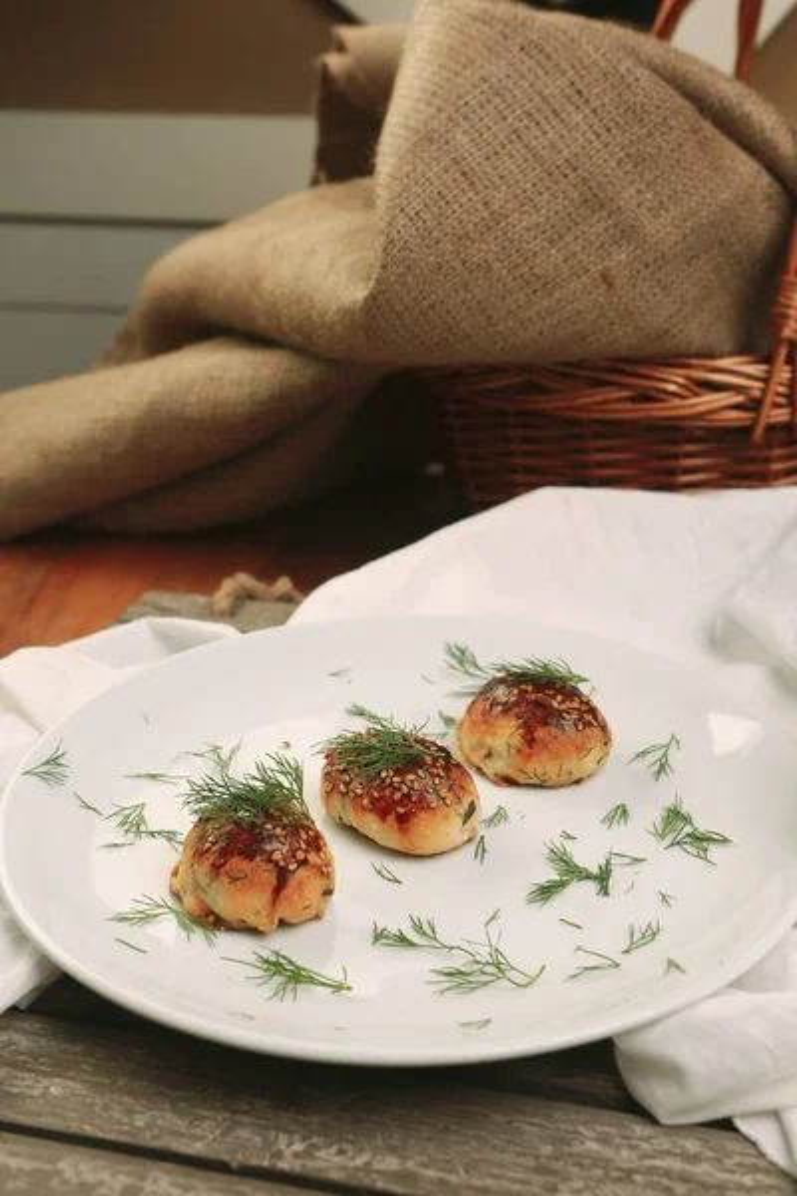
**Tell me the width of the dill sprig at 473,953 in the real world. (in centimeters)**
3.5

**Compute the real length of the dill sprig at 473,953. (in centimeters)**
6.3

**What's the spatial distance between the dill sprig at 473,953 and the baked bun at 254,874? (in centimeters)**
8.7

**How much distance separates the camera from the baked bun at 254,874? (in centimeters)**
78.3

